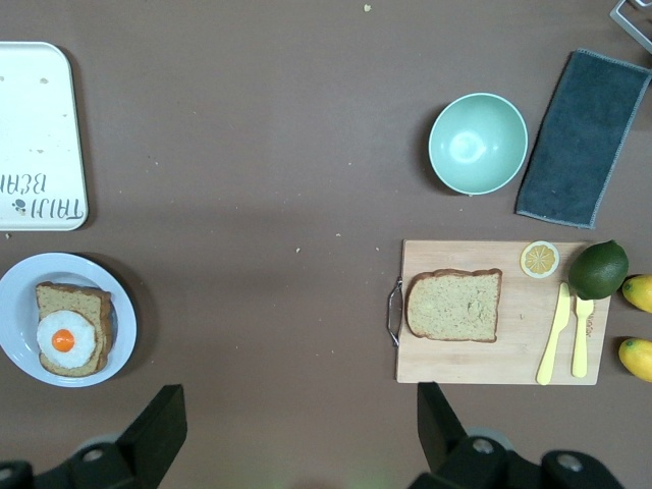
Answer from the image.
Q: Suppose two grippers wait at opposite side edges of the image. Which one, left or right, has the shorter reach to the wooden cutting board at column 499, row 363?
A: right
Q: Which side of the empty mint-green bowl at column 478, row 143 would you tap to send it away from the middle of the picture, right or left?
A: left
Q: In the camera image, which one lacks the other on its right side: the lemon slice at column 539, row 259 or the fried egg at column 64, row 339?
A: the lemon slice
Q: To set a cup down as far from the wooden cutting board at column 499, row 363 as possible, which side of the image should it go on, right or left?
A: left
